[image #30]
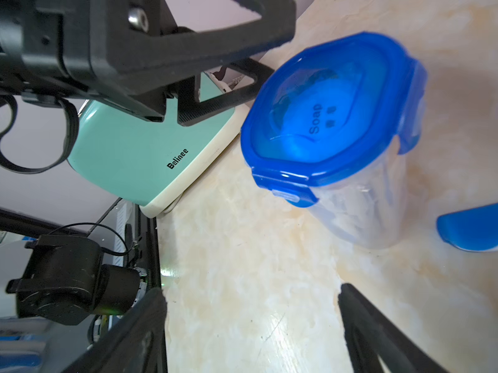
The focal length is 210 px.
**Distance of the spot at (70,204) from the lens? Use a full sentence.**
The camera sees the spot at (70,204) at a depth of 56.4 cm.

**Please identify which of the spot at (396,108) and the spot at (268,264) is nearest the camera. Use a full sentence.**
For the spot at (396,108) versus the spot at (268,264), closer to the camera is the spot at (396,108).

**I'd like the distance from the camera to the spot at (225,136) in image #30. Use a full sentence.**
From where the picture was taken, the spot at (225,136) in image #30 is about 36.0 cm away.

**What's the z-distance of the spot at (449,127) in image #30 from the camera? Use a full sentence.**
The spot at (449,127) in image #30 is at a depth of 19.0 cm.

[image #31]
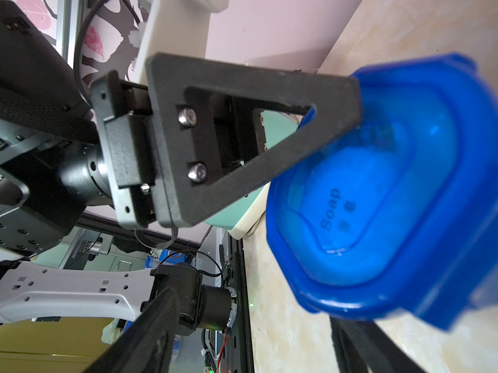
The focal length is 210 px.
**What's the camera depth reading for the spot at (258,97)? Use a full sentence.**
The distance from the camera to the spot at (258,97) is 7.6 cm.

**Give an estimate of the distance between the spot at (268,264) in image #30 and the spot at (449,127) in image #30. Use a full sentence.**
In the real scene, the spot at (268,264) in image #30 and the spot at (449,127) in image #30 are separated by 21.9 cm, point to point.

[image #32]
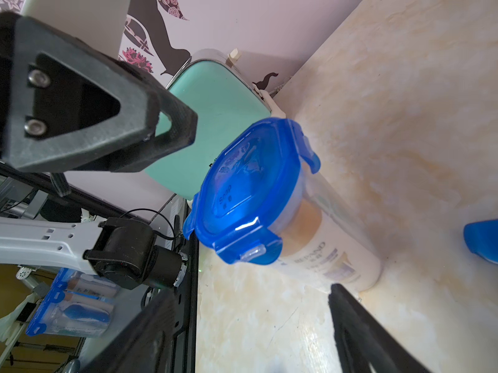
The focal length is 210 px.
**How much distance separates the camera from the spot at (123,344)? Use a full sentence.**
The distance from the camera to the spot at (123,344) comes out to 6.2 cm.

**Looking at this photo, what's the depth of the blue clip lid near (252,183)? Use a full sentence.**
The photo places the blue clip lid near (252,183) at a depth of 11.6 cm.

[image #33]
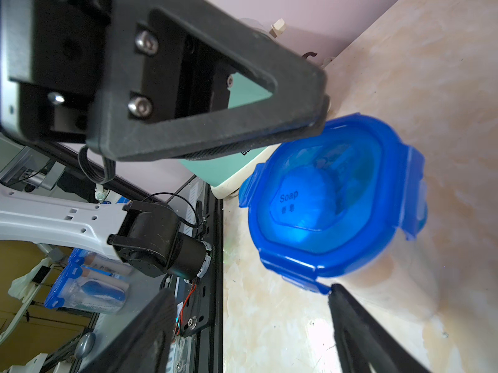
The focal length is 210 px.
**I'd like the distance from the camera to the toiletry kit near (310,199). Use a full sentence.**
The toiletry kit near (310,199) has a depth from the camera of 10.5 cm.

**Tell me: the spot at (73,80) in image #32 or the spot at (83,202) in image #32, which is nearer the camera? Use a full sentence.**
Between the spot at (83,202) in image #32 and the spot at (73,80) in image #32, the nearer to the camera turns out to be the spot at (73,80) in image #32.

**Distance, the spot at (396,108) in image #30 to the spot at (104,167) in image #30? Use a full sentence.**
The distance of the spot at (396,108) in image #30 from the spot at (104,167) in image #30 is about 38.1 cm.

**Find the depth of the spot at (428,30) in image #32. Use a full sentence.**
The spot at (428,30) in image #32 appears at a camera distance of 25.9 cm.

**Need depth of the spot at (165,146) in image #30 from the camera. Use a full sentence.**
Measured from the camera, the spot at (165,146) in image #30 is 33.9 cm away.

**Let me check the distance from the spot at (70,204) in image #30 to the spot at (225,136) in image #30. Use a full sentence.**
Between the spot at (70,204) in image #30 and the spot at (225,136) in image #30, the distance is 49.5 cm.

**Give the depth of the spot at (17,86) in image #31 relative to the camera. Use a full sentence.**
The spot at (17,86) in image #31 lies at roughly 11.0 cm from the camera.

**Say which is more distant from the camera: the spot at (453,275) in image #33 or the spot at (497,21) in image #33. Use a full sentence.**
Depth comparison of the spot at (453,275) in image #33 and the spot at (497,21) in image #33: the farther is the spot at (497,21) in image #33.

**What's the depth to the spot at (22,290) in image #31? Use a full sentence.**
Along the camera's viewing axis, the spot at (22,290) in image #31 is 29.3 cm out.

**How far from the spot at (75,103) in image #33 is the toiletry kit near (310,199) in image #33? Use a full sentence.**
A straight line from the toiletry kit near (310,199) in image #33 to the spot at (75,103) in image #33 would be 10.7 cm long.

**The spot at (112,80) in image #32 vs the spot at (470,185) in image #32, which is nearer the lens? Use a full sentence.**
Of the spot at (112,80) in image #32 and the spot at (470,185) in image #32, the camera is closer to the spot at (112,80) in image #32.

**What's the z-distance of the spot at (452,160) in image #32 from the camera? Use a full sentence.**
Relative to the camera, the spot at (452,160) in image #32 sits at a depth of 17.7 cm.

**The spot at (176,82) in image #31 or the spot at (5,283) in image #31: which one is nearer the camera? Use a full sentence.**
Measured from the camera, the closer of the spot at (176,82) in image #31 and the spot at (5,283) in image #31 is the spot at (176,82) in image #31.

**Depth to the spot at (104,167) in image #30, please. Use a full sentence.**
The depth of the spot at (104,167) in image #30 is 33.2 cm.

